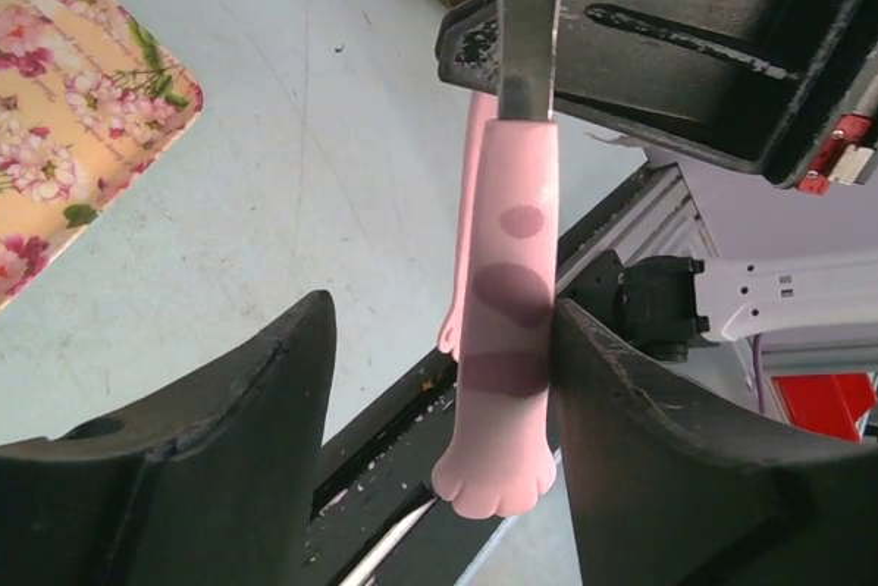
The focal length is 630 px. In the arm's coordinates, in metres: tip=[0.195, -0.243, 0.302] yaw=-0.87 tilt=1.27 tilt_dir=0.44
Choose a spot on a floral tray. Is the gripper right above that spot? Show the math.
Floral tray: at (8, 100)
Spot straight below the gripper: (436, 310)
Offset right in the image ≈ -0.085 m
Offset up in the image ≈ 0.152 m
Image right, in the arm's axes = (cos(yaw), sin(yaw)) = (cos(-0.87), sin(-0.87)) = (0.645, -0.764)
Image up, in the arm's axes = (-sin(yaw), cos(yaw)) = (0.764, 0.645)
Move = offset right × image right + offset up × image up = -0.085 × (0.645, -0.764) + 0.152 × (0.764, 0.645) = (0.061, 0.163) m
Goal = tip + move = (0.195, -0.243) + (0.061, 0.163) = (0.256, -0.080) m
Length of the move = √(0.061² + 0.163²) = 0.174 m
Lined up (within 0.02 m)? 0.174 ≥ 0.02, so no
